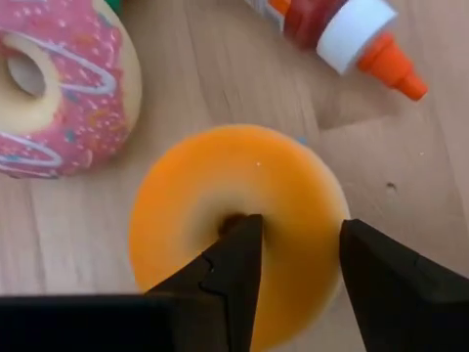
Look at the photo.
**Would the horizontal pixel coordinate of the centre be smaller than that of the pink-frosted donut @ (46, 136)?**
no

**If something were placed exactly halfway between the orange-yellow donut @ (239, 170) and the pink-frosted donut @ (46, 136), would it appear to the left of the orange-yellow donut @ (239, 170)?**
yes

